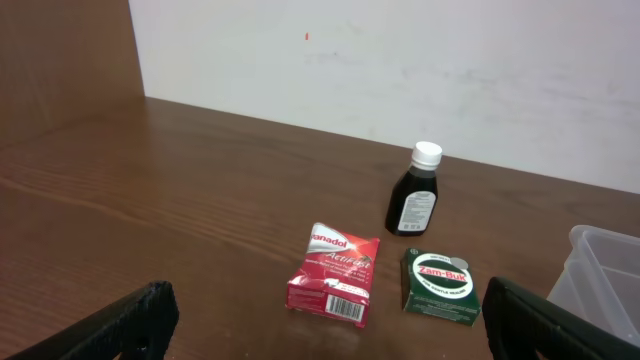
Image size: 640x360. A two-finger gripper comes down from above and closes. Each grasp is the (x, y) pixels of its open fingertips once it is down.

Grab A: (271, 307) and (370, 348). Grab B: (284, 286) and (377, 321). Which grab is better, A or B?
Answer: B

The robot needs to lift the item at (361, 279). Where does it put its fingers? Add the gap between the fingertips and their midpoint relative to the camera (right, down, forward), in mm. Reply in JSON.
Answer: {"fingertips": [[294, 268], [379, 291]], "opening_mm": 84, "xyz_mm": [12, 94, 308]}

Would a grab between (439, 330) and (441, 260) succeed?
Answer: Yes

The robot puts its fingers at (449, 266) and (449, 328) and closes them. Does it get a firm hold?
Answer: Yes

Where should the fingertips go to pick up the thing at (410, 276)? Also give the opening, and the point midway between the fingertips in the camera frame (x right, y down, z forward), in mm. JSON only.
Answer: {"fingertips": [[389, 278], [476, 299]], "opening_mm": 83, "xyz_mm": [106, 105, 314]}

